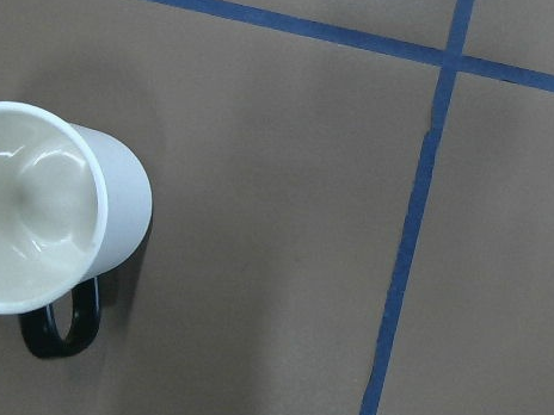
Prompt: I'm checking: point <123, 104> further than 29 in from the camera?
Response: No.

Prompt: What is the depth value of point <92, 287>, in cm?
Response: 33.6 cm.

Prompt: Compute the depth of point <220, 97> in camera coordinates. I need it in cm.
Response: 33.6 cm.

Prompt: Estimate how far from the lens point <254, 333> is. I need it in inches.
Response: 13.4 in.

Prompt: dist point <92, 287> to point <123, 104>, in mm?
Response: 112 mm.

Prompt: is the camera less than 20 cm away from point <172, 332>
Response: No.

